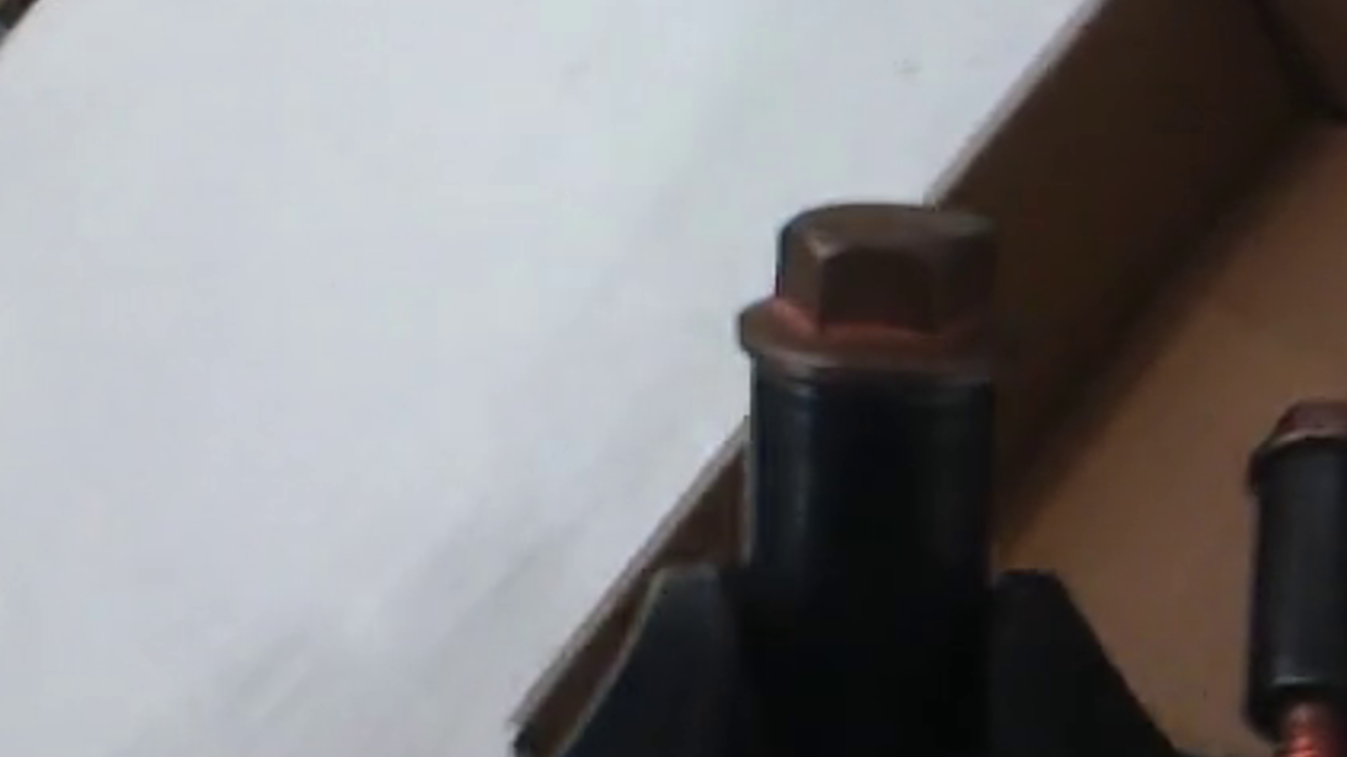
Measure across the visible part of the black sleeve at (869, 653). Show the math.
Real span ~ 1.6 cm
Edges: (746, 651), (986, 656)
Span in pixels = sqrt((986 - 746)**2 + (656 - 651)**2) = 240 px
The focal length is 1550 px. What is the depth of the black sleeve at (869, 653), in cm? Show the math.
Depth = focal length * real span / span in pixels = 1550 * 1.6 / 240 = 10.3 cm
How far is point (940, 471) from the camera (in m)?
0.100
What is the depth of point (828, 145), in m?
0.301
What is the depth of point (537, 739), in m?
0.215
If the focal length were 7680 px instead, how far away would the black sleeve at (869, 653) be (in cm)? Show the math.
Depth = focal length * real span / span in pixels = 7680 * 1.6 / 240 = 51.2 cm
